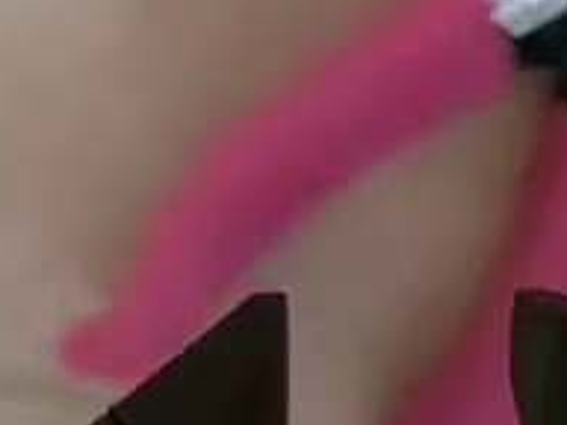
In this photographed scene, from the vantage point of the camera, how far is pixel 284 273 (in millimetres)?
141

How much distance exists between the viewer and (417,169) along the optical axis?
0.448ft

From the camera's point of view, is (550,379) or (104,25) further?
(104,25)

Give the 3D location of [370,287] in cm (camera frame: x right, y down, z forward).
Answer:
(1.3, 1.1, 14.2)

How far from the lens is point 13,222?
5.37 inches

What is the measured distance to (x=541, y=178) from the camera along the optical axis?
0.135 meters

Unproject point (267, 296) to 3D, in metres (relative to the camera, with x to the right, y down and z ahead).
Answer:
(-0.002, 0.009, 0.105)

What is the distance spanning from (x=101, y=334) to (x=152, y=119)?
31mm

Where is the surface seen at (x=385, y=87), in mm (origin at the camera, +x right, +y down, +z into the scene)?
(13, -16, 121)

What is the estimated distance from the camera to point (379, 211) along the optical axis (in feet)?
0.453

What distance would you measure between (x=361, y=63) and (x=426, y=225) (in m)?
0.029

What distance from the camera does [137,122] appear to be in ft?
0.435

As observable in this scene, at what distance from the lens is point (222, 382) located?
82 millimetres

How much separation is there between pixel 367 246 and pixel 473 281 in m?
0.017

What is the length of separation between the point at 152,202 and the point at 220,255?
1.4cm

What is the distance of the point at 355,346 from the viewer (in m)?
0.145

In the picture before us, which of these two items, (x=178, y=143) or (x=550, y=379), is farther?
(x=178, y=143)

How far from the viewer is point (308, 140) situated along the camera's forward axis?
12.4cm

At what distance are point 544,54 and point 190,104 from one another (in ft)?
0.157

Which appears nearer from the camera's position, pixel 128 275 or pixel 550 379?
pixel 550 379

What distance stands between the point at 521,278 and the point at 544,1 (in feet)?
0.133
